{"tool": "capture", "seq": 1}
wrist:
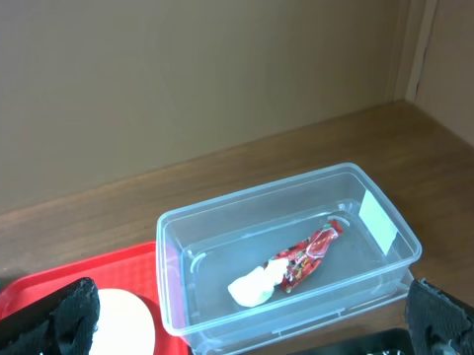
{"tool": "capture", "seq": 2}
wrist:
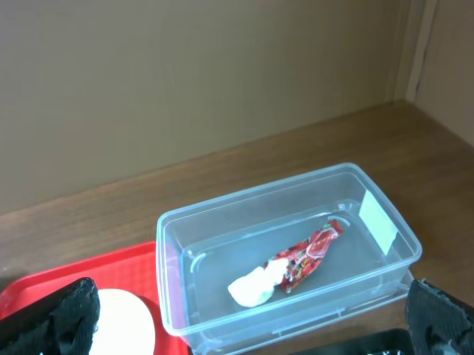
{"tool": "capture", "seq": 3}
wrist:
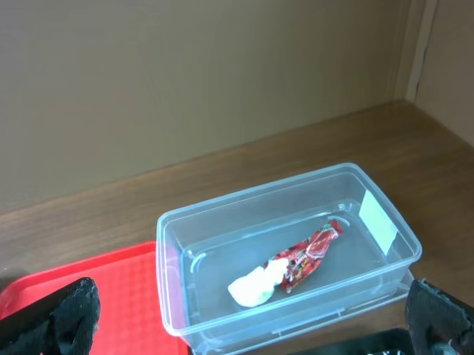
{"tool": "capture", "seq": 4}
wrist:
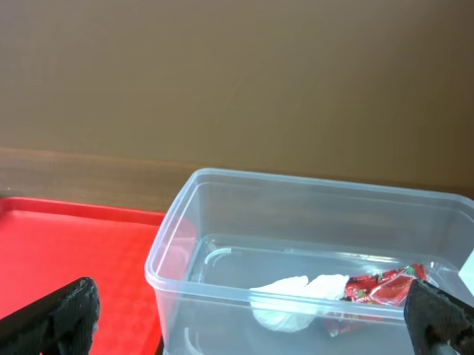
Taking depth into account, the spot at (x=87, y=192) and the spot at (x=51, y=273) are 0.181 metres apart.
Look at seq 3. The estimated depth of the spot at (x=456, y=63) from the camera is 0.611 metres.
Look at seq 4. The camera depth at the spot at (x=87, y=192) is 0.507 metres.
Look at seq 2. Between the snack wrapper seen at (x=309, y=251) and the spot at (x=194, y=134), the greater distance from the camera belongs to the spot at (x=194, y=134).
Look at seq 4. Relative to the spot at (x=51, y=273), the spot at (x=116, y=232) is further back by 0.067 metres.
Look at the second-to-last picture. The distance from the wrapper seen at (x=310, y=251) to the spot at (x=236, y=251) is 0.120 metres.
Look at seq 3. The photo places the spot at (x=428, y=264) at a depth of 0.456 metres.
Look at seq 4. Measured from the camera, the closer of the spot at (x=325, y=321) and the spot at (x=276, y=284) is the spot at (x=325, y=321).
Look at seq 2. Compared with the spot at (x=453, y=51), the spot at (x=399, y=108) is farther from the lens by 0.136 metres.
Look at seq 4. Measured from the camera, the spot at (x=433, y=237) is 0.365 metres away.
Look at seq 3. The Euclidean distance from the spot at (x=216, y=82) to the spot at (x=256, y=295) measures 0.405 metres.
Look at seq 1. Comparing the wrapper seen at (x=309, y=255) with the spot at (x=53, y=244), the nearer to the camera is the wrapper seen at (x=309, y=255).
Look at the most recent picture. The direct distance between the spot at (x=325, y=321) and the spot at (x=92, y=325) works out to 0.159 metres.
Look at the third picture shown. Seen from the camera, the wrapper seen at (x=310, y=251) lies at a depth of 0.480 metres.
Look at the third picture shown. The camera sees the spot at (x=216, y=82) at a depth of 0.631 metres.
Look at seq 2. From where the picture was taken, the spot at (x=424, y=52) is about 0.683 metres away.
